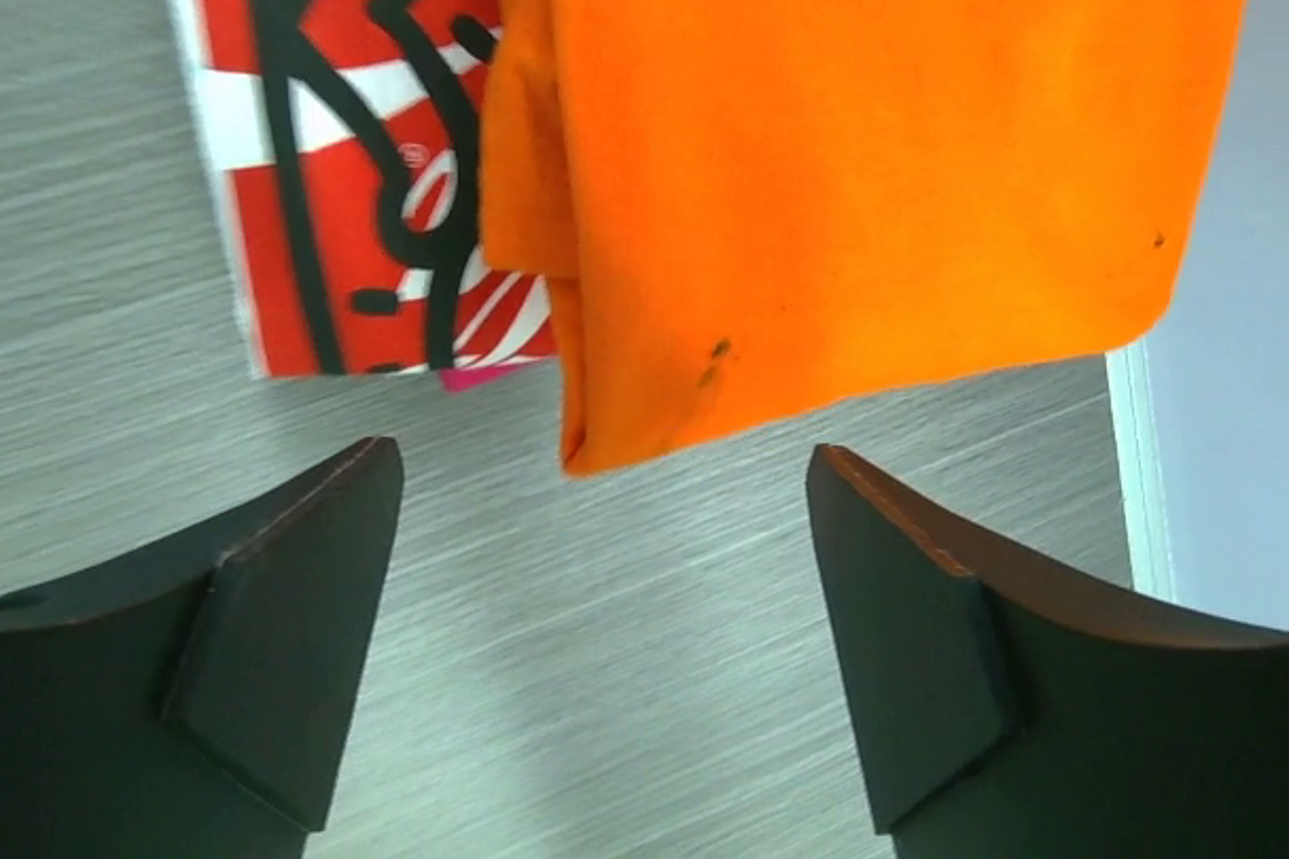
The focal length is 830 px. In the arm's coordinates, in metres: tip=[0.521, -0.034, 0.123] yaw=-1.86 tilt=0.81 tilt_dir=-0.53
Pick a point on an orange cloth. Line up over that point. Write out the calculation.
Orange cloth: pixel (853, 124)
Where the gripper would land: (565, 431)
Gap right in the picture ≈ 0.062 m
Gap up in the picture ≈ 0.068 m
Picture right, in the arm's axes = (cos(yaw), sin(yaw)) = (cos(-1.86), sin(-1.86)) = (-0.285, -0.958)
Picture up, in the arm's axes = (-sin(yaw), cos(yaw)) = (0.958, -0.285)
Move = gap right * picture right + gap up * picture up = 0.062 * (-0.285, -0.958) + 0.068 * (0.958, -0.285) = (0.047, -0.079) m
New position = tip + move = (0.521, -0.034) + (0.047, -0.079) = (0.568, -0.113) m
Length of the move = sqrt(0.047^2 + (-0.079)^2) = 0.092 m
Lined up already (within 0.02 m)? 0.092 >= 0.02, so no
